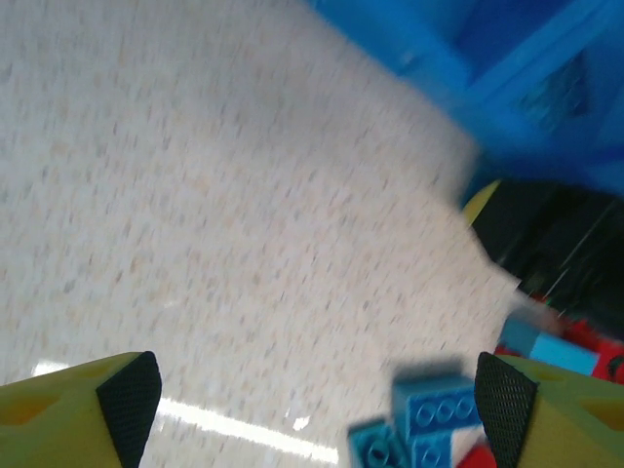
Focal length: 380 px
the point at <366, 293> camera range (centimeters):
26.6
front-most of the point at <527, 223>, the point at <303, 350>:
point at <527, 223>
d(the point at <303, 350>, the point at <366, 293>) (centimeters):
5.8
